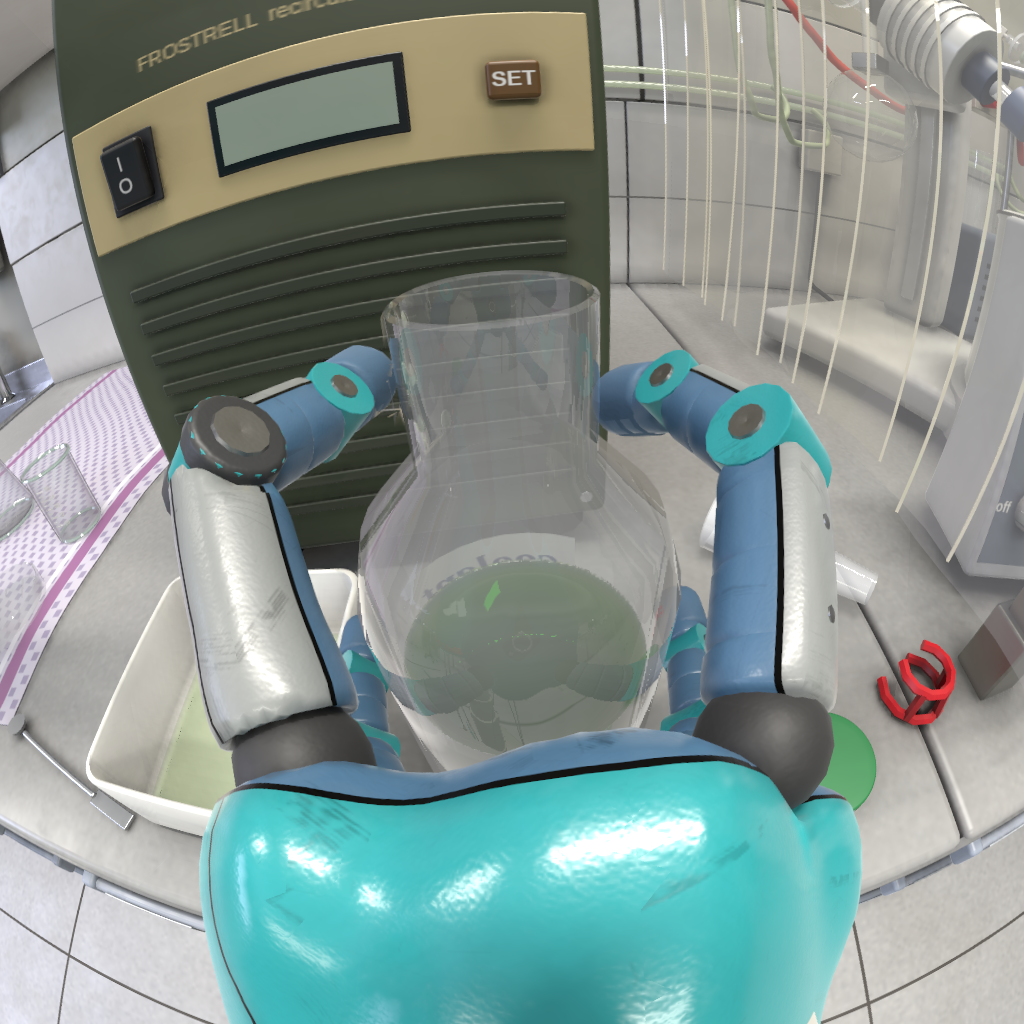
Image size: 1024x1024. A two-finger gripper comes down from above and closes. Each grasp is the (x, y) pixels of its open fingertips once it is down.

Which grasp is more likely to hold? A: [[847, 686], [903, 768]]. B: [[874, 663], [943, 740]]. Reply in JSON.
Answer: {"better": "B", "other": "misses"}

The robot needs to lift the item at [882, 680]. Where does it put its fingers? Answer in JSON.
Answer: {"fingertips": [[882, 655], [953, 728]]}

